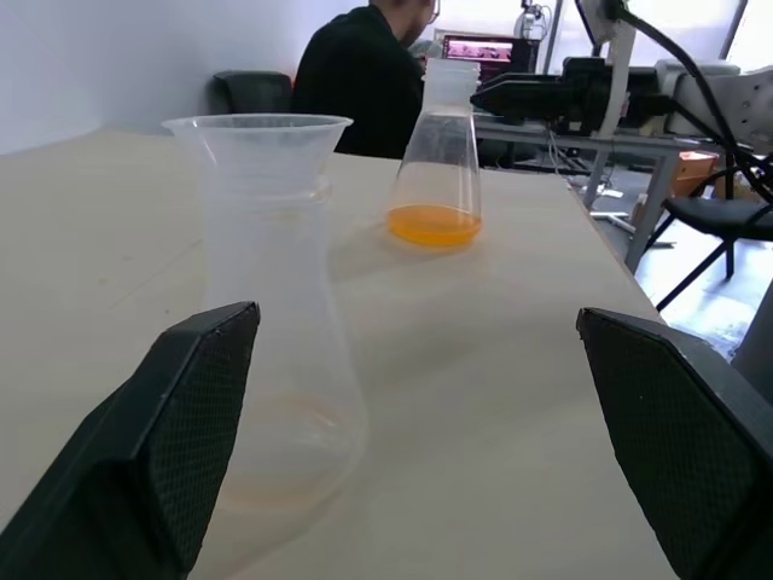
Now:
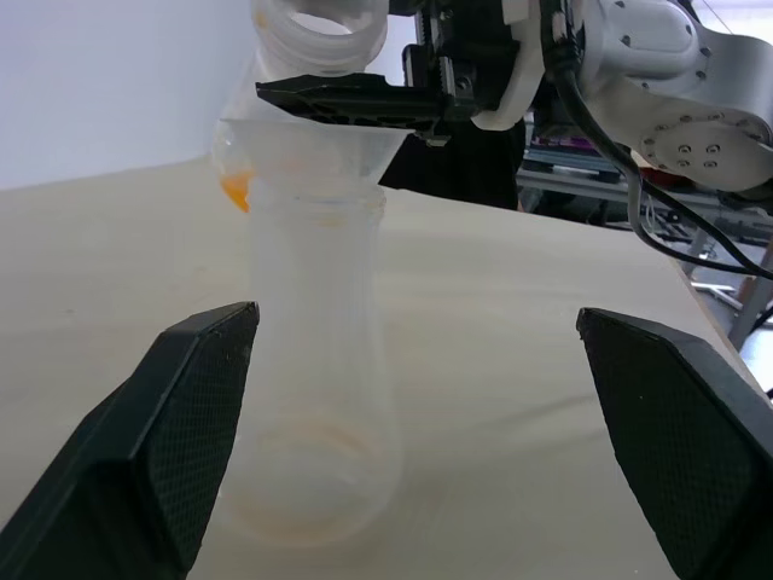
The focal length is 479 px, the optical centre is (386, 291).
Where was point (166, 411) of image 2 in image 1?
on the gripper
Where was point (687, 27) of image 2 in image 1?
out of view
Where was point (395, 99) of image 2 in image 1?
moved
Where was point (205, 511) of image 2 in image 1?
on the gripper
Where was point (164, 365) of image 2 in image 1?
on the gripper
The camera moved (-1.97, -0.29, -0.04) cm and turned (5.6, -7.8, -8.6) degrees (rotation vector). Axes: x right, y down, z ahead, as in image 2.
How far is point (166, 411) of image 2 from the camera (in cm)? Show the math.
Same point in image 1: it moves with the camera, so can't triangulate
Depth ≈ 6.1 cm
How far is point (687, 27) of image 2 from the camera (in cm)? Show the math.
Same point in image 1: out of view, so can't triangulate
Depth ≈ 20.6 cm
